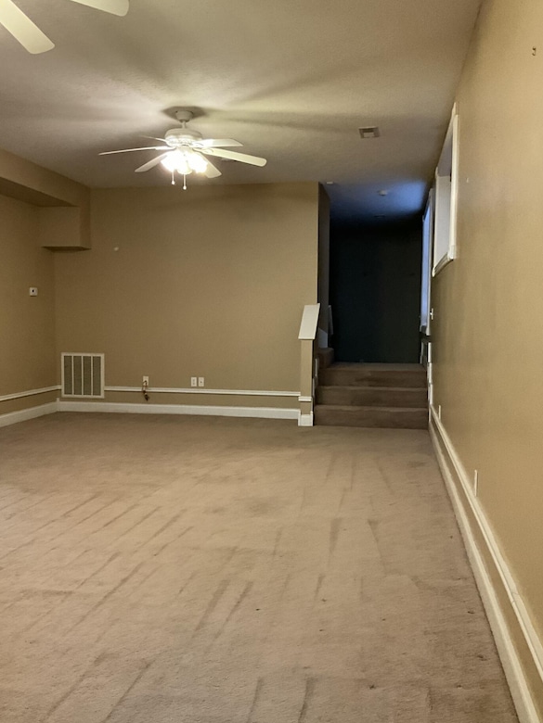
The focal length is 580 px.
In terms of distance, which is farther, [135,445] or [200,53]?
[135,445]

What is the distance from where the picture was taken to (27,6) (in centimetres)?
305

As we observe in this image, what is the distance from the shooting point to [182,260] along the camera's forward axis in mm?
6945

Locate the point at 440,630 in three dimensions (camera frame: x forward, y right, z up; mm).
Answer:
(2128, 628, -1003)

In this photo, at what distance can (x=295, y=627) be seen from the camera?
215cm

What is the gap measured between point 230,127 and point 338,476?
2979 mm

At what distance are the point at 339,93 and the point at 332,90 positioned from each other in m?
0.07

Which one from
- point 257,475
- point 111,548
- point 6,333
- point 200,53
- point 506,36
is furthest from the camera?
point 6,333

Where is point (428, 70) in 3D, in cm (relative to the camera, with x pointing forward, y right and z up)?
(372, 101, 188)

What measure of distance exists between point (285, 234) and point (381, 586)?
488 cm

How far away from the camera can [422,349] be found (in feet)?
24.1

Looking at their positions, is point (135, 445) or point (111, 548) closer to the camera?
point (111, 548)

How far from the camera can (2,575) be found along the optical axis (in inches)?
102

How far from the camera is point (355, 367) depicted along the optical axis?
23.2ft

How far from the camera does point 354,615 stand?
2247mm

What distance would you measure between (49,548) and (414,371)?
4779mm

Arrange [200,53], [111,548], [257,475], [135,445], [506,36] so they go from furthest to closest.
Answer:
1. [135,445]
2. [257,475]
3. [200,53]
4. [111,548]
5. [506,36]

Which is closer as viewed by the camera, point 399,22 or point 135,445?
point 399,22

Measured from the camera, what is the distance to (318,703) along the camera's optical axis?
1735 millimetres

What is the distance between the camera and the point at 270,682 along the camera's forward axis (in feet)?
6.01

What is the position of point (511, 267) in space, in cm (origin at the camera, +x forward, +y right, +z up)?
(205, 86, 34)

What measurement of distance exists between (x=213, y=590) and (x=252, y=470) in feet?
6.41

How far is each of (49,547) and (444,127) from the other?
4.24m
